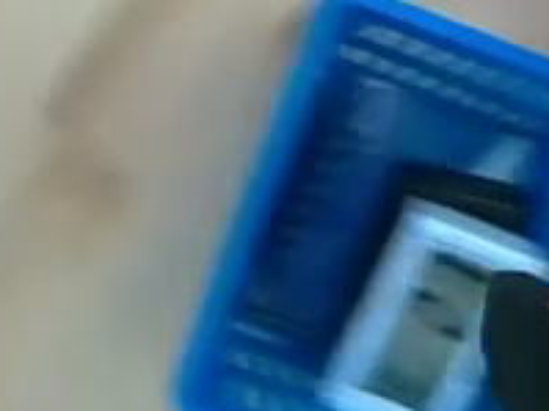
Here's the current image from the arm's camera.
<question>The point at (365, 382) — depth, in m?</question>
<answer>That's 0.256 m.</answer>
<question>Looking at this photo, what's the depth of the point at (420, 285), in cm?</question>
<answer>That's 24.7 cm.</answer>
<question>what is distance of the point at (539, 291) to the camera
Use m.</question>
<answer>I'd estimate 0.104 m.</answer>
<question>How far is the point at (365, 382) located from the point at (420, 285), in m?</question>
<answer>They're about 0.032 m apart.</answer>
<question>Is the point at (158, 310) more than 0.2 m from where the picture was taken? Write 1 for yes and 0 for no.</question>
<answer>1</answer>
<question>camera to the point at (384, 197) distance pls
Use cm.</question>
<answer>Its depth is about 25.2 cm.</answer>
